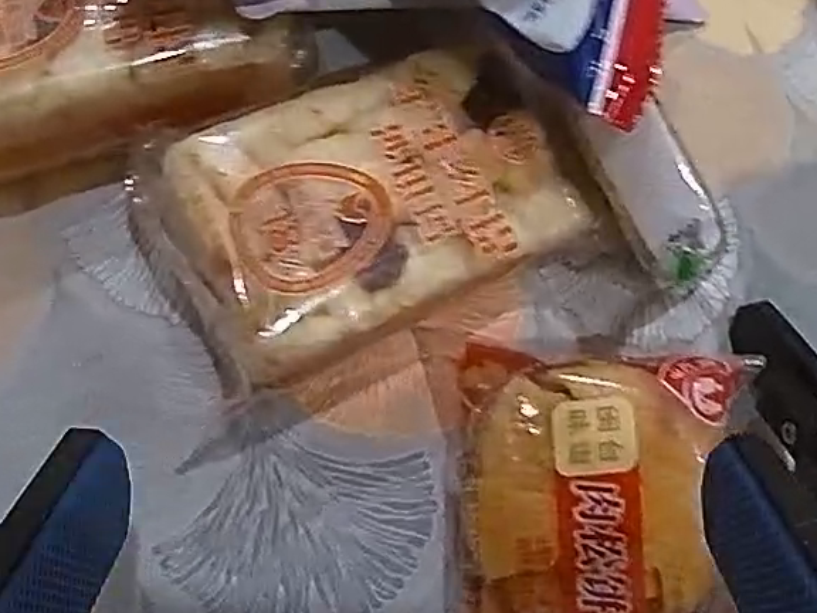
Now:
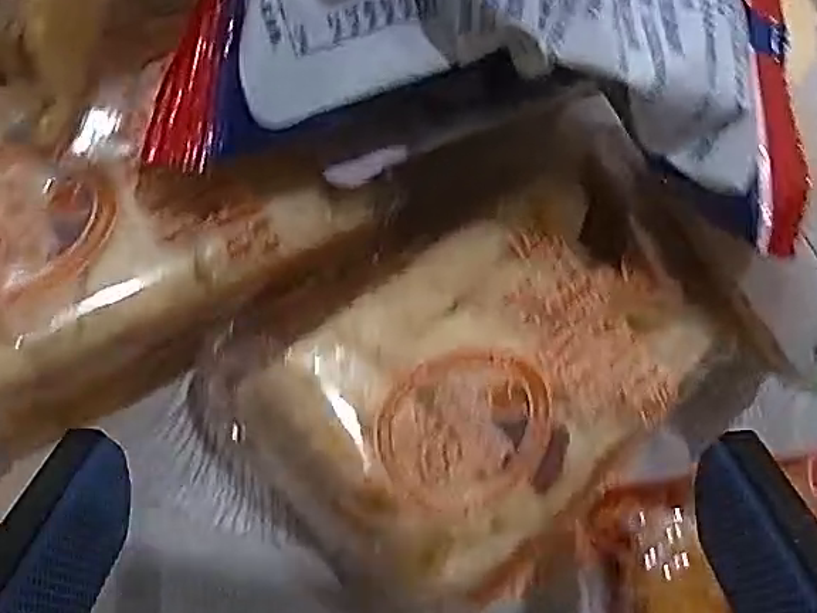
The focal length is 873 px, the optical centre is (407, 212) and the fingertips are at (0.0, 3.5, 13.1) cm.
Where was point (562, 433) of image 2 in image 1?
[399, 248]
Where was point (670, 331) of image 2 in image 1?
[534, 197]
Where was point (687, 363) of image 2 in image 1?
[547, 231]
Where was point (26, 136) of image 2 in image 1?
out of view
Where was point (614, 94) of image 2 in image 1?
out of view
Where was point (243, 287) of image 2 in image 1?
[165, 88]
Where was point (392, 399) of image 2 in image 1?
[250, 184]
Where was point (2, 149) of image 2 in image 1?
out of view
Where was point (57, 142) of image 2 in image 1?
out of view
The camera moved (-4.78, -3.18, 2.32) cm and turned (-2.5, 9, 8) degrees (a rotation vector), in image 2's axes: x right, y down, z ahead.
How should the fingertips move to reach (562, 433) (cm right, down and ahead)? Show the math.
Match in image 1: (399, 248)
Lens distortion: small
With the camera's turn undone = (399, 248) rotated by (2.5, -9, -8) degrees = (264, 221)
Shift in x = 264 - 562 = -298 px
Pixels from centre = 264 - 407 = -143 px
Depth = (focal length · move right - pixels from centre · move ahead) / shift = (873 · (-4.78) - (-143) · 2.32) / (-298) = (-4172.94 - (-331.76)) / (-298) = -3841.18 / (-298) = 12.9 cm
Right of the camera ≈ 2.4 cm
Down from the camera ≈ 3.4 cm
From the fingertips = (right, down, depth) - fingertips = (2.4, 3.4, 12.9) - (0.0, 3.5, 13.1) = (2.4, -0.1, -0.2) cm
If I closed now, would that point be between the fingertips? maybe
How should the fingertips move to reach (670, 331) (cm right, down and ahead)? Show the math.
Match in image 1: (534, 197)
Lens distortion: small
With the camera's turn undone = (534, 197) rotated by (2.5, -9, -8) degrees = (391, 151)
Shift in x = 391 - 670 = -279 px
Pixels from centre = 391 - 407 = -16 px
Depth = (focal length · move right - pixels from centre · move ahead) / shift = (873 · (-4.78) - (-16) · 2.32) / (-279) = (-4172.94 - (-37.12)) / (-279) = -4135.82 / (-279) = 14.8 cm
Right of the camera ≈ 4.6 cm
Down from the camera ≈ 2.1 cm
From the fingertips = (right, down, depth) - fingertips = (4.6, 2.1, 14.8) - (0.0, 3.5, 13.1) = (4.6, -1.4, 1.7) cm
If I closed now, would that point be between the fingertips? no
